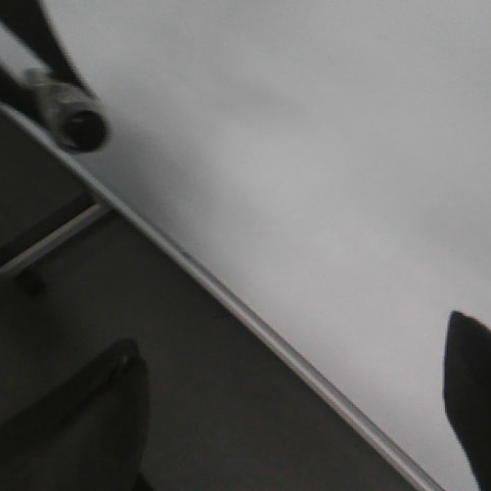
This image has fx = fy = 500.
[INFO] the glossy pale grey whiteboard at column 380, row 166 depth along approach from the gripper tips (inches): 9.5
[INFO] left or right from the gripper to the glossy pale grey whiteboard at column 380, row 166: right
